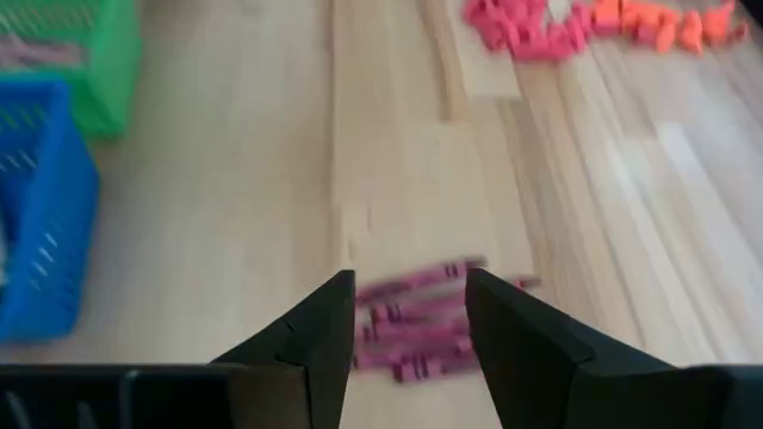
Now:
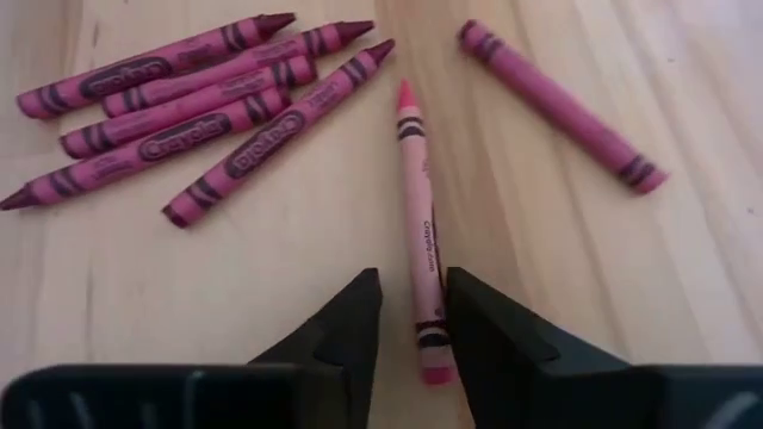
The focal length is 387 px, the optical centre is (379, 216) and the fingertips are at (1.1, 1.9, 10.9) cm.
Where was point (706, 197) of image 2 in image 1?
out of view
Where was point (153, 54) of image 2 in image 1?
[403, 281]
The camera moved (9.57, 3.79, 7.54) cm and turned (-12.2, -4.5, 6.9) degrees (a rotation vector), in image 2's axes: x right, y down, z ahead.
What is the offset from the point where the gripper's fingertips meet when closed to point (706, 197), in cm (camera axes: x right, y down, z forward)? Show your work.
In image 1: out of view, so can't triangulate
Depth ≈ 10.6 cm
Right of the camera = (x - centre x) · depth / focal length = (706 - 379) · 10.6 / 387 = 9.0 cm
Down from the camera = (y - centre y) · depth / focal length = (197 - 216) · 10.6 / 387 = -0.5 cm
From the fingertips = (right, down, depth) - fingertips = (9.0, -0.5, 10.6) - (1.1, 1.9, 10.9) = (7.9, -2.4, -0.3) cm
Between the fingers? no
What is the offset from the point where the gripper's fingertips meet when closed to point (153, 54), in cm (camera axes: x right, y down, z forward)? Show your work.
In image 1: (403, 281)
Lens distortion: small
Corrected for the turn = (403, 281) rotated by (12.2, 4.5, -6.9) degrees = (436, 193)
Parallax in x = 436 - 153 = 283 px
Pixels from centre = 436 - 379 = 57 px
Depth = (focal length · move right - pixels from centre · move ahead) / parallax = (387 · 9.57 - 57 · 7.54) / 283 = (3703.59 - 429.78) / 283 = 3273.81 / 283 = 11.6 cm
Right of the camera = (x - centre x) · depth / focal length = (153 - 379) · 11.6 / 387 = -6.8 cm
Down from the camera = (y - centre y) · depth / focal length = (54 - 216) · 11.6 / 387 = -4.9 cm
From the fingertips = (right, down, depth) - fingertips = (-6.8, -4.9, 11.6) - (1.1, 1.9, 10.9) = (-7.9, -6.8, 0.7) cm
Between the fingers? no
